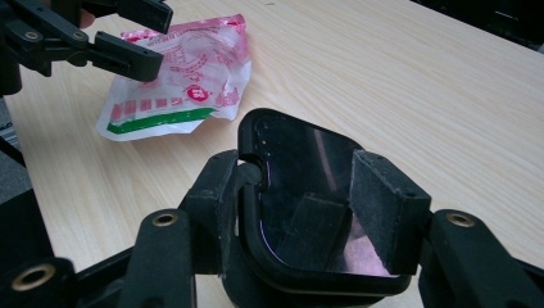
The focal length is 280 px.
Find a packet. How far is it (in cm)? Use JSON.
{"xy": [161, 107], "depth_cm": 23.4}
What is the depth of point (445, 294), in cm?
6.1
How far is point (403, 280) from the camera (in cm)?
9.9
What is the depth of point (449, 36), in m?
0.413
